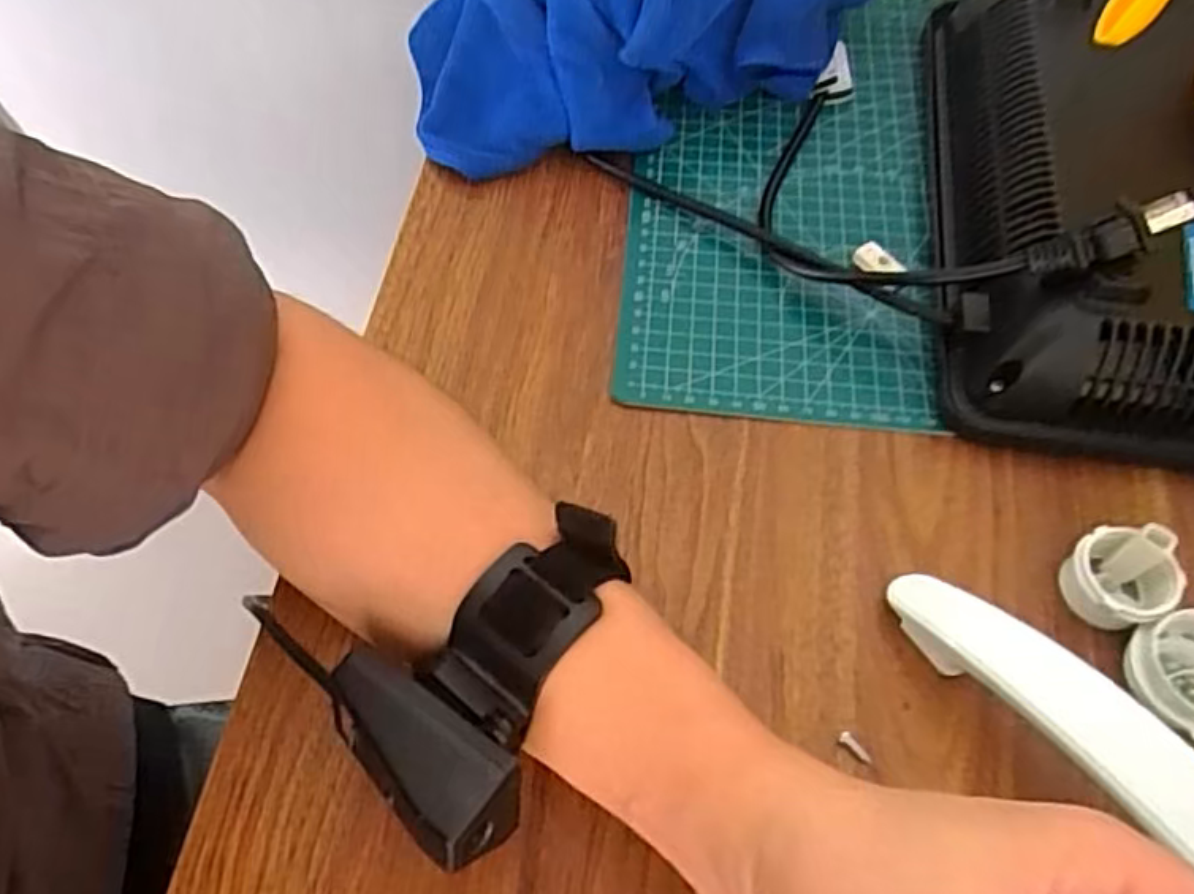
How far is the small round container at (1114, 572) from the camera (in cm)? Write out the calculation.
Endpoints: (1057, 578), (1186, 578)
True span ~ 4.7 cm
Span in the image = 1186 - 1057 = 129 px
Focal length ~ 900 px
Distance = focal length * true span / span in the image = 900 * 4.7 / 129 = 32.8 cm
